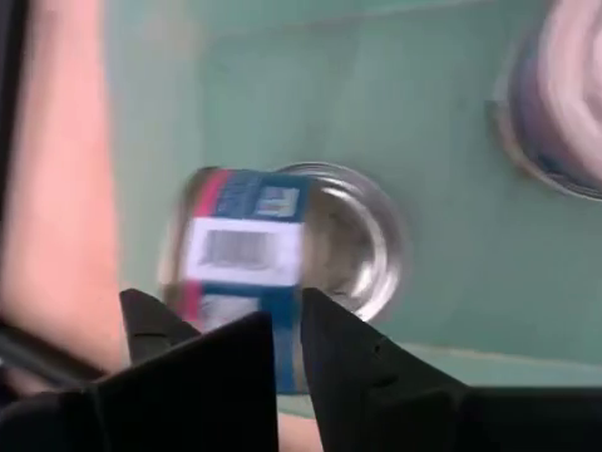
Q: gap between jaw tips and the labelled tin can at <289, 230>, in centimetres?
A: Approx. 1.9 cm
